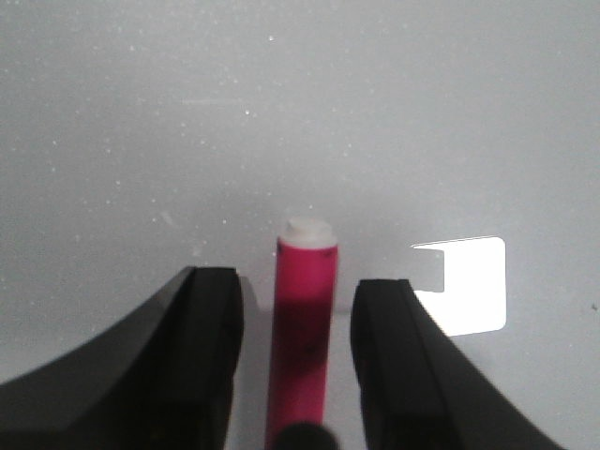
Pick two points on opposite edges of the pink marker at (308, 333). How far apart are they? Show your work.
Real size ≈ 1.4 cm
Edges: (273, 332), (328, 335)
Size in pixels = sqrt((328 - 273)^2 + (335 - 332)^2) = 55 px
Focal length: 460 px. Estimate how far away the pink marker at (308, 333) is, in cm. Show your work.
Depth = focal length * real size / size in pixels = 460 * 1.4 / 55 = 11.7 cm
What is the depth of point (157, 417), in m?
0.077
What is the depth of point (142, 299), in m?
0.123
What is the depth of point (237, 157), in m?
0.119
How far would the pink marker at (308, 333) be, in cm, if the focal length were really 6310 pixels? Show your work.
Depth = focal length * real size / size in pixels = 6310 * 1.4 / 55 = 160.6 cm
